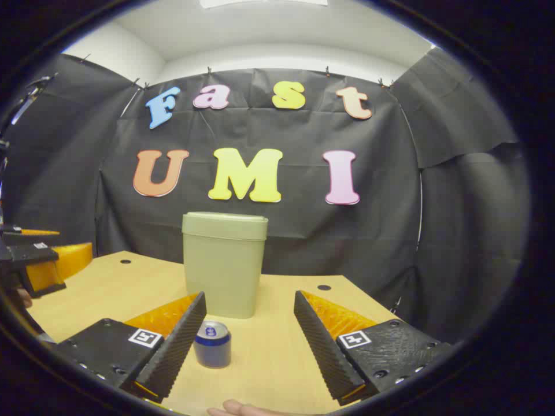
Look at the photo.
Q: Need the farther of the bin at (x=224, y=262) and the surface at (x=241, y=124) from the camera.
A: the surface at (x=241, y=124)
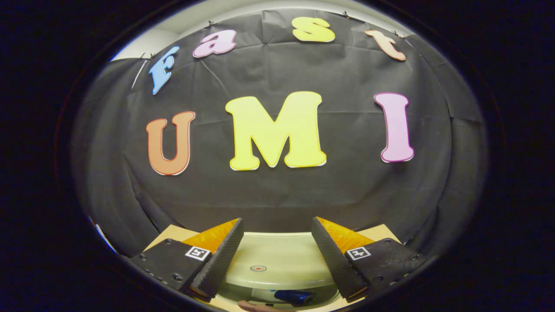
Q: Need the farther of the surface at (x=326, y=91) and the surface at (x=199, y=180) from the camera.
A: the surface at (x=199, y=180)
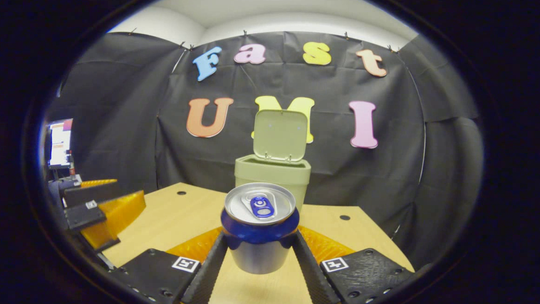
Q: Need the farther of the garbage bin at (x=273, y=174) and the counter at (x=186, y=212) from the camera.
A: the counter
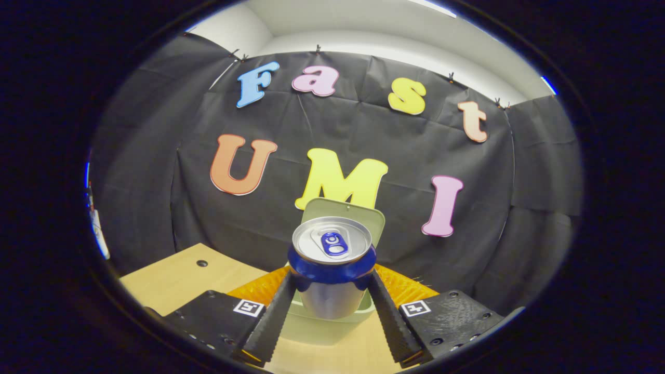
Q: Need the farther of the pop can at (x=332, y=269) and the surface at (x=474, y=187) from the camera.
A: the surface at (x=474, y=187)
